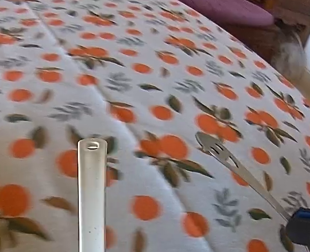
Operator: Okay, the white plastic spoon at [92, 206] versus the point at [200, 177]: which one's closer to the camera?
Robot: The nearer one is the white plastic spoon at [92, 206].
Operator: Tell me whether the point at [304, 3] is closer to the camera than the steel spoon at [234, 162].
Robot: Nope
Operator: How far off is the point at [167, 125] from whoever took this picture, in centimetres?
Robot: Looks like 27.3 centimetres.
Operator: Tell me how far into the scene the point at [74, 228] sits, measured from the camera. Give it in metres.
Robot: Around 0.177 metres.
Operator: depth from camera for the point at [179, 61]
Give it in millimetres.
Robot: That's 373 millimetres.
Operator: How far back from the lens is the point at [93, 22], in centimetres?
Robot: Roughly 41.4 centimetres from the viewpoint.
